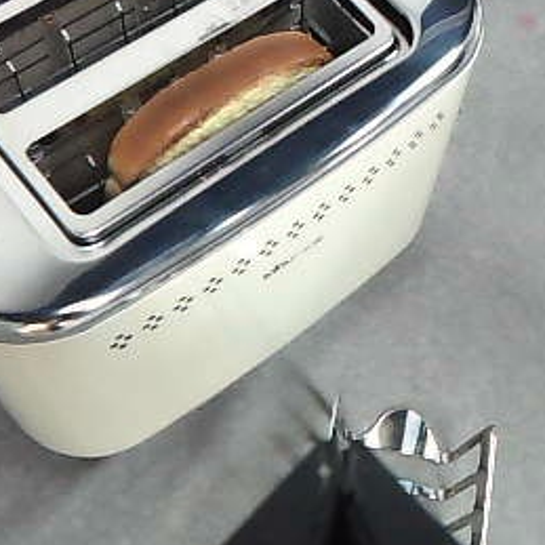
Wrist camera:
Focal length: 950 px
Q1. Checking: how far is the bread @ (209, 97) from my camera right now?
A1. About 35.4 cm.

